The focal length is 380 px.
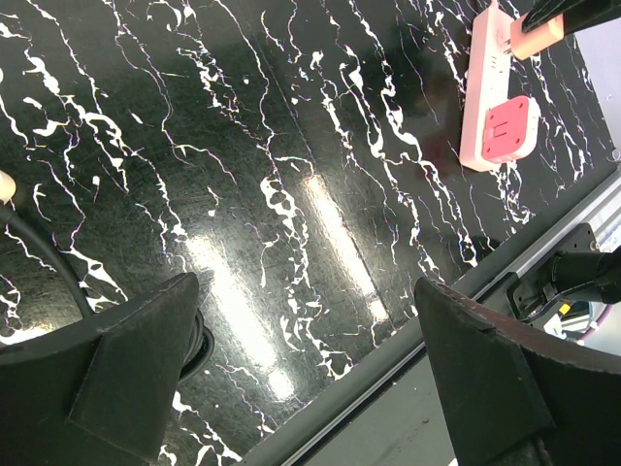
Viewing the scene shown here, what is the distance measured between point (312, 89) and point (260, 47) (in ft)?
0.205

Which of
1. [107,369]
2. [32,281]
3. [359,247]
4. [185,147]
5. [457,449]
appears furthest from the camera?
[359,247]

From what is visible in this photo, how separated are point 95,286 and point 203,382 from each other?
11.4 centimetres

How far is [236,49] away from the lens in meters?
0.342

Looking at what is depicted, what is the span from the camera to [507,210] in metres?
0.486

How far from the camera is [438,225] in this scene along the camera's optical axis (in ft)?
1.421

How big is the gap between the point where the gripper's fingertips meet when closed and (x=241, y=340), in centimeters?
20.1

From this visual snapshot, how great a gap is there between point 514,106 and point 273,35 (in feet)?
0.867

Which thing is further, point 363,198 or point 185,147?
point 363,198

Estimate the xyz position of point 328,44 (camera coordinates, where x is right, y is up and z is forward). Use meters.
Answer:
(0.017, 0.197, 0.385)

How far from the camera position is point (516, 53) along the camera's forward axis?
414 millimetres

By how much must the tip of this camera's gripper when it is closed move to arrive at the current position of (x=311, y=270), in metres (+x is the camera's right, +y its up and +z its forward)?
(0.002, -0.013, 0.212)

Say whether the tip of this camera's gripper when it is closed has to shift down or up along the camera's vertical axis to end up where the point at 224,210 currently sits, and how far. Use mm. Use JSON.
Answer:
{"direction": "up", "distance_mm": 42}

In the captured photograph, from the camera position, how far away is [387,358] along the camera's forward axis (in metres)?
0.397

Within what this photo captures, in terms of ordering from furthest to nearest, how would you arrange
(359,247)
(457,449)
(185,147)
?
1. (359,247)
2. (185,147)
3. (457,449)

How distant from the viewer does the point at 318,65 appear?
379 mm

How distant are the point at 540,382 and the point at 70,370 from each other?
8.8 centimetres

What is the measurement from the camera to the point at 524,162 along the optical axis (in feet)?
1.663

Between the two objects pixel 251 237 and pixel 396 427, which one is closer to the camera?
pixel 251 237

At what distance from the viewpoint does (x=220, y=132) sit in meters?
0.331

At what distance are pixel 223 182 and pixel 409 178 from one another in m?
0.207

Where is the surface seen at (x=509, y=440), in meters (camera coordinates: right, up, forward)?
(0.042, -0.044, 0.080)

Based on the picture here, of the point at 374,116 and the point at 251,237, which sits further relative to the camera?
the point at 374,116

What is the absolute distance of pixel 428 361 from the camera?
16.21 inches

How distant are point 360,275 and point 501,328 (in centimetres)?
29.3

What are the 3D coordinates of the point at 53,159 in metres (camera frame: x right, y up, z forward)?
(-0.190, 0.057, 0.276)

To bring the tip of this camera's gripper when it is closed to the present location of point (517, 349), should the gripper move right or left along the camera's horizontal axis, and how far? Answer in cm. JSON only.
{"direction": "right", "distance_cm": 4.5}
